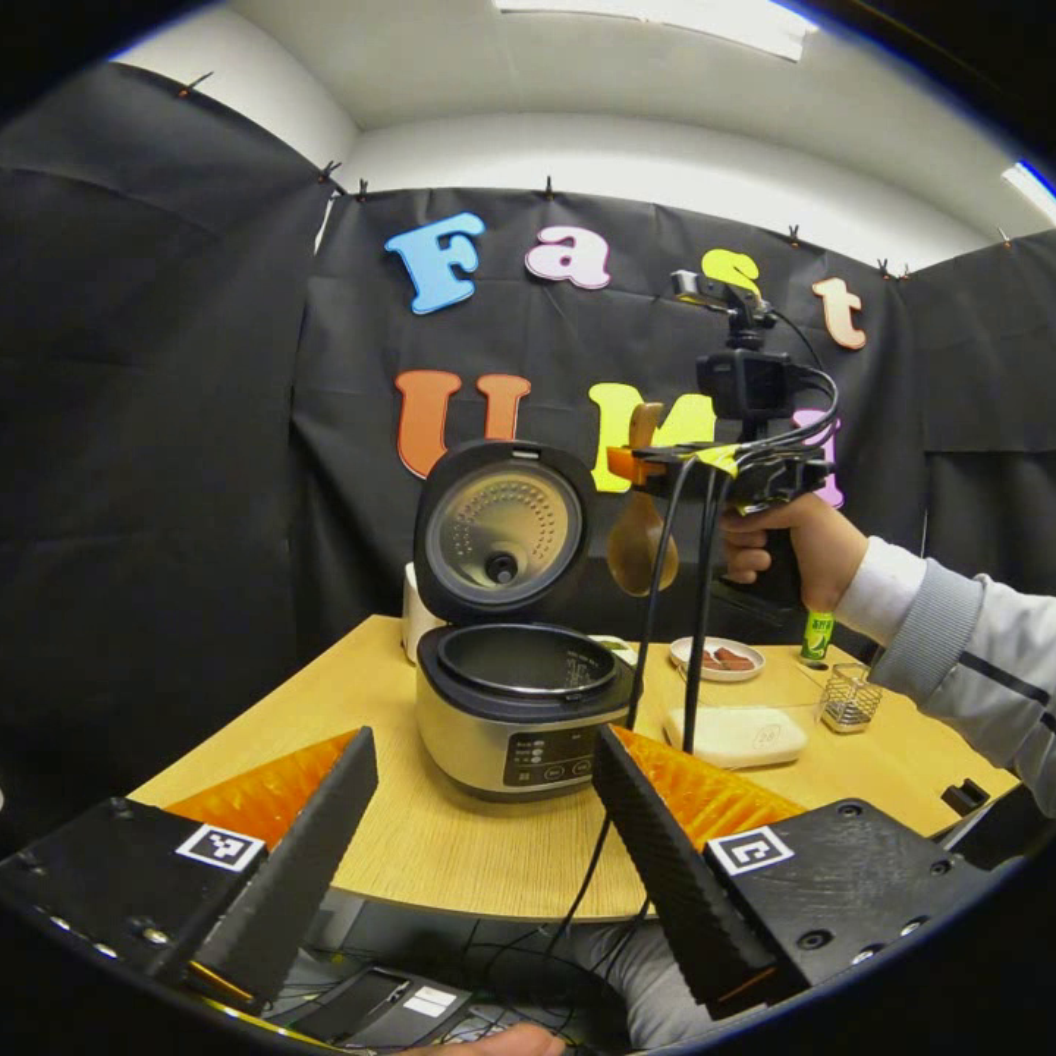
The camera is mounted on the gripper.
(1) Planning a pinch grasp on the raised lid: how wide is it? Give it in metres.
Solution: 0.213 m
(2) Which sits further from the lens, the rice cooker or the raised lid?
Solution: the raised lid
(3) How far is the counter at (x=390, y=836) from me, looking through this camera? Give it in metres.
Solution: 0.328 m
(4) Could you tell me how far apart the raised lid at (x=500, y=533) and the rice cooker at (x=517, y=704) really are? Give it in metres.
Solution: 0.252 m
